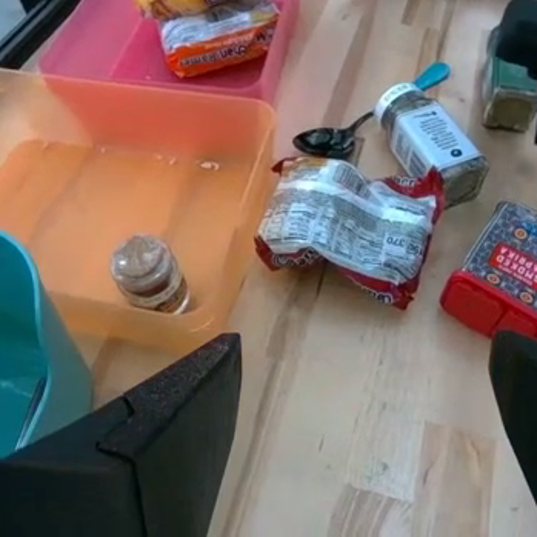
Query: How far is the fingertip position from the small jar at pixel (x=148, y=276)? Tell me briefly.
Result: 0.229 m.
Query: In this picture, the orange bin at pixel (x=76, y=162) is left of the gripper or right? Tell me briefly.
Result: Looks like left.
Query: How far left or right, up or down, and forward or back must the fingertips move to reach the spoon at pixel (x=328, y=143)? Use a full sentence.
Result: It's 0.005 m to the left, 0.007 m up and 0.337 m forward.
Query: To get my fingers lined up with the red-ended box at pixel (x=503, y=291), which way and how far do I move sideways? Tell me briefly.
Result: 0.102 m to the right.
